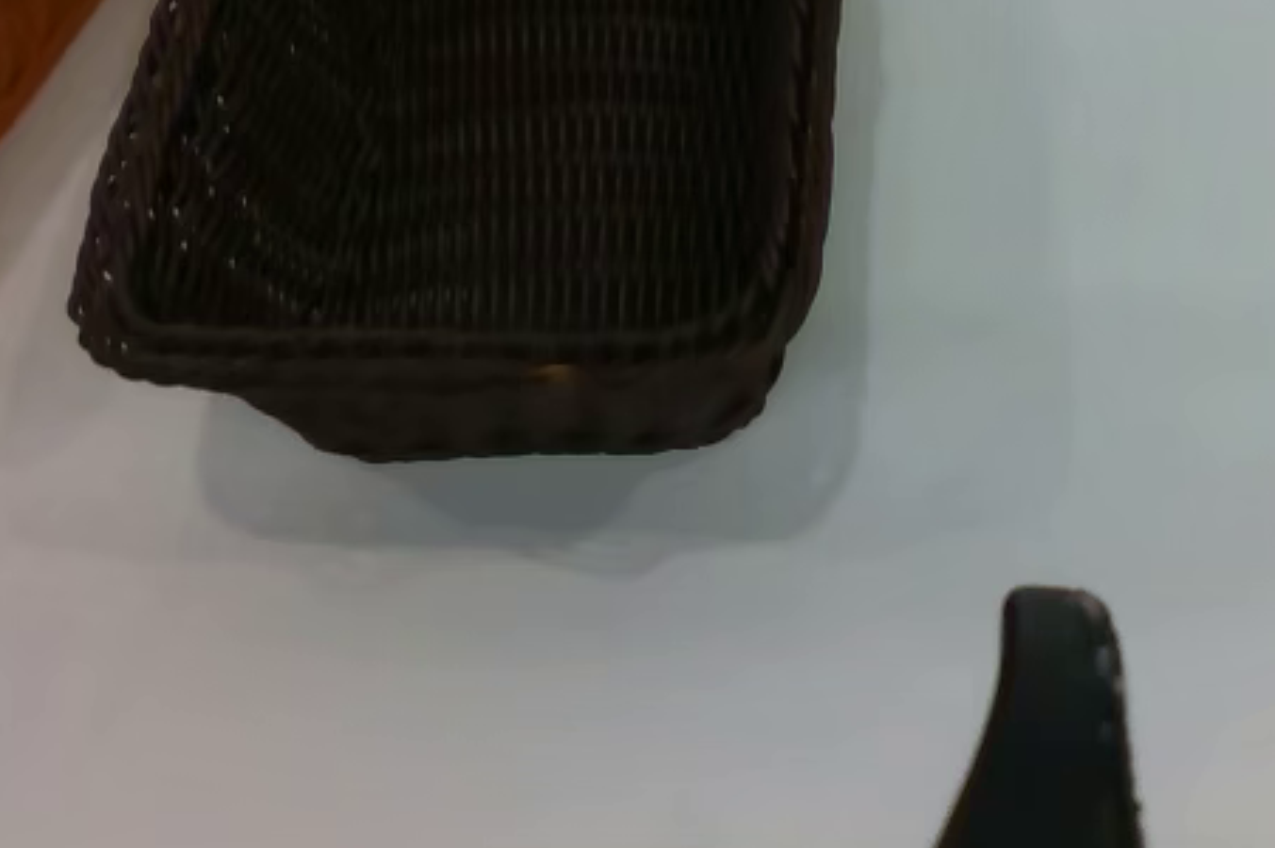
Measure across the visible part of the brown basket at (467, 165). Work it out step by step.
Physical span ≈ 19.2 cm
Edges: (153, 19), (831, 78)
Apparent span = √((831 - 153)² + (78 - 19)²) = 681 px
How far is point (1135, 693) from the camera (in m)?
0.106
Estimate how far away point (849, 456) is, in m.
0.469
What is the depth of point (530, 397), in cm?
43.6
